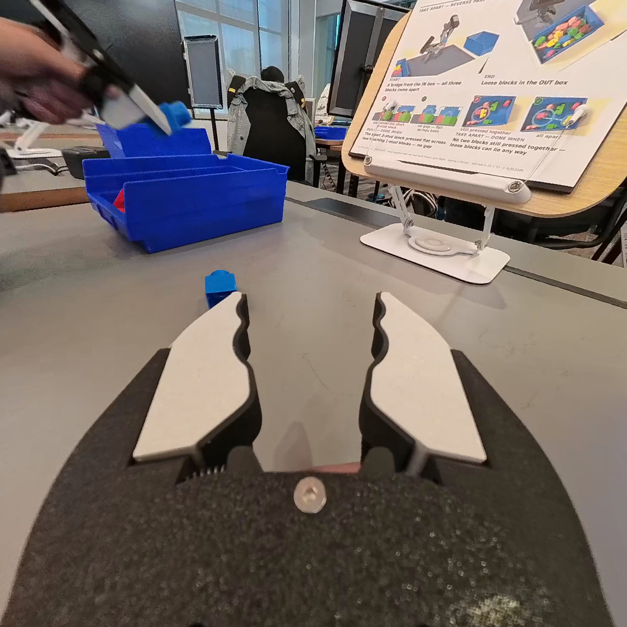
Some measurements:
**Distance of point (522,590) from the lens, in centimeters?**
The camera is 3.9 centimeters from point (522,590).

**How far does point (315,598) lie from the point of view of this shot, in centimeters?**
Maybe 3.8 centimeters.

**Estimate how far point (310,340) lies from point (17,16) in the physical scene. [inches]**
About 164.4 inches.

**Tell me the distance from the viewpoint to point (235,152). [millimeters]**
The camera is 1638 millimeters from point (235,152).

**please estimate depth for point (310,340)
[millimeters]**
That's 265 millimeters.

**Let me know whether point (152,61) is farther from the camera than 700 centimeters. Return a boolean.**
False

